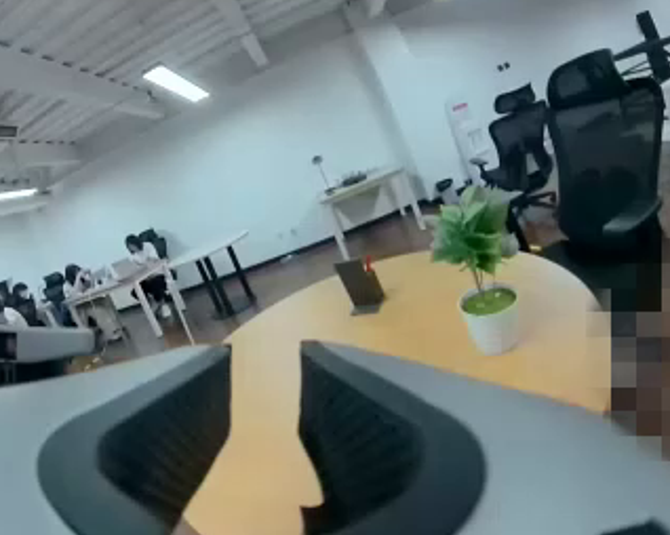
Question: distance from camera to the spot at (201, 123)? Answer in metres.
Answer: 3.85

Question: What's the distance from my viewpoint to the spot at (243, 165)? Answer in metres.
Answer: 4.11

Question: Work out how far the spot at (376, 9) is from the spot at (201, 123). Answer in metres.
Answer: 2.85

